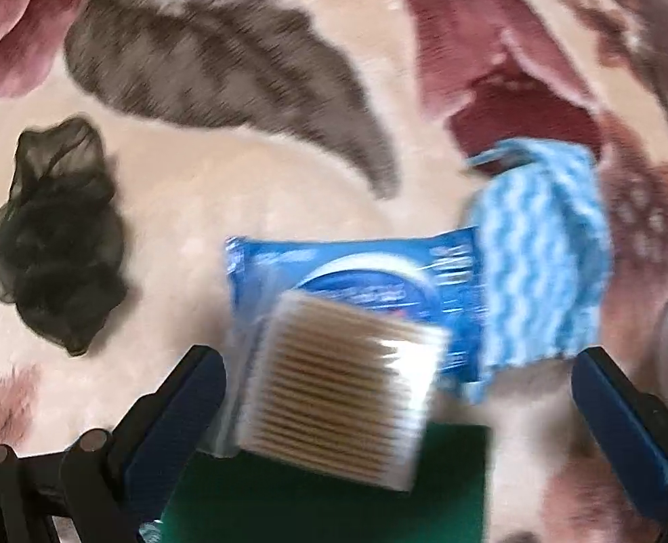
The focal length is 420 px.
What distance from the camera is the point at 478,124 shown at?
26.1cm

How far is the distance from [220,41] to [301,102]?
0.083m

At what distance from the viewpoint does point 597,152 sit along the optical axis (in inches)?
10.44

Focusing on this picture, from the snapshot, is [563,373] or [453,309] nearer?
[453,309]

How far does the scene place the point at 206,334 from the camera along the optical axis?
20.0cm

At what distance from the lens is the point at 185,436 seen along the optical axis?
0.310ft

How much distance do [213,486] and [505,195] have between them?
203 mm

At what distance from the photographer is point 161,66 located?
0.252 metres

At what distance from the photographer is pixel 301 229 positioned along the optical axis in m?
0.217

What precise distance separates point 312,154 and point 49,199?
147mm

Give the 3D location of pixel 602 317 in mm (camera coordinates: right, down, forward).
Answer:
(165, 33, 221)

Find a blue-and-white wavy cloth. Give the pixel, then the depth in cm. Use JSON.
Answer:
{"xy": [540, 255], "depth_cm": 19.8}

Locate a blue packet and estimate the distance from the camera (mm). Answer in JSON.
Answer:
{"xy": [351, 268], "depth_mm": 191}

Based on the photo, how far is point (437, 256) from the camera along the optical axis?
0.190 meters

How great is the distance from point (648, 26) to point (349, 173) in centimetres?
46.0

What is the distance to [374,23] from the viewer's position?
26.9 centimetres

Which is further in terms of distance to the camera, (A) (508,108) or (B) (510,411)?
(A) (508,108)

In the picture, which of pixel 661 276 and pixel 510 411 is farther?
pixel 661 276

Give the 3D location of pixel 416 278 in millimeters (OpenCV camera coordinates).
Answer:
(38, 4, 190)
